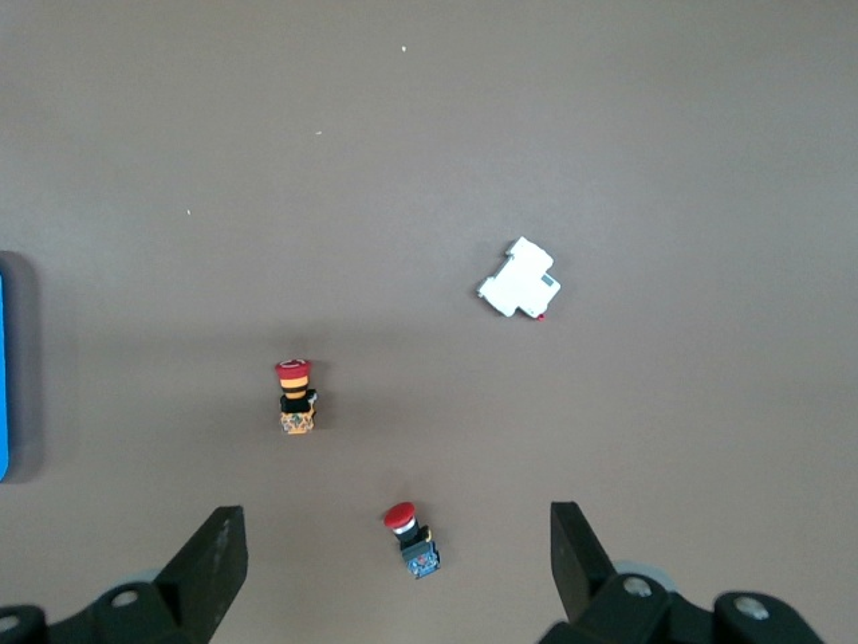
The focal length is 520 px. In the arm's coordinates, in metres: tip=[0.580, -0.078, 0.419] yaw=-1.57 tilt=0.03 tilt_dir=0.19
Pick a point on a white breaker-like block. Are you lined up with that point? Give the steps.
White breaker-like block: pixel (523, 285)
Going straight down, the gripper lands at: (421, 346)
Error right in the image ≈ 0.109 m
Error up in the image ≈ 0.068 m
Image right, in the arm's axes = (cos(yaw), sin(yaw)) = (cos(-1.57), sin(-1.57)) = (0.001, -1.000)
Image up, in the arm's axes = (-sin(yaw), cos(yaw)) = (1.000, 0.001)
Move = error right · image right + error up · image up = 0.109 · (0.001, -1.000) + 0.068 · (1.000, 0.001) = (0.068, -0.109) m
New position = tip + move = (0.580, -0.078) + (0.068, -0.109) = (0.648, -0.187) m
Distance to move = √(0.068² + (-0.109)²) = 0.128 m
Lined up (within 0.02 m)? 0.128 ≥ 0.02, so no
